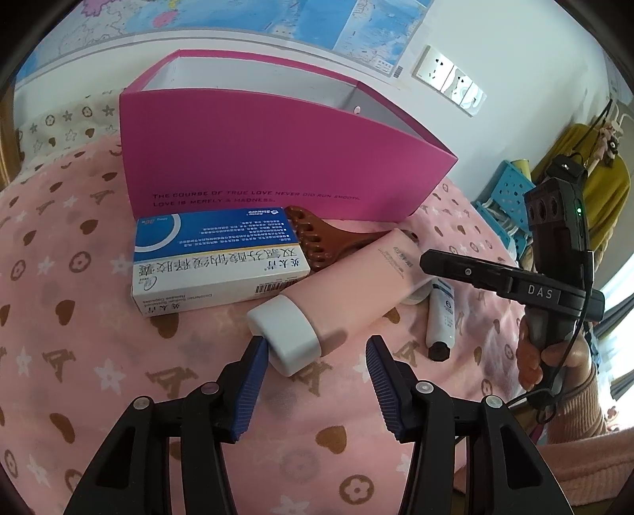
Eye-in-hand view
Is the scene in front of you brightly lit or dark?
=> Brightly lit
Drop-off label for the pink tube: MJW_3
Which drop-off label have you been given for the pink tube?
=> The drop-off label for the pink tube is MJW_3.
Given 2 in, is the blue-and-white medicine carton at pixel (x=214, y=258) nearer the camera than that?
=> no
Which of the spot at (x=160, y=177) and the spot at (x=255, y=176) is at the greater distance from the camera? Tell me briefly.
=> The spot at (x=255, y=176), I'd say.
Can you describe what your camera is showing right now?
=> A pink tube with a white cap, a blue-and-white carton, a brown comb and an open magenta box lie on a pink patterned cloth, with a person holding a black device at the right.
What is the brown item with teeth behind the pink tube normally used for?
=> Combing or brushing hair
